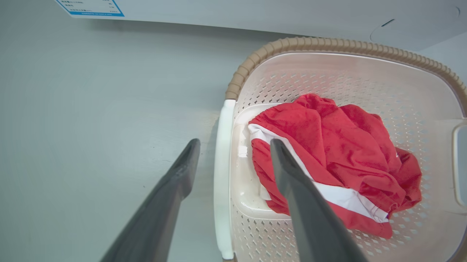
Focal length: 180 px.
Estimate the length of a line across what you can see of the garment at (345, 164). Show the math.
Actual size ≈ 22.7 cm
Opposite edges: (251, 142), (420, 182)
Apparent size = √((420 - 251)² + (182 - 142)²) = 174 px
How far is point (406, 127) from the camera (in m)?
0.24
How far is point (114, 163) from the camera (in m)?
0.25
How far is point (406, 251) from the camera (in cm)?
20.4
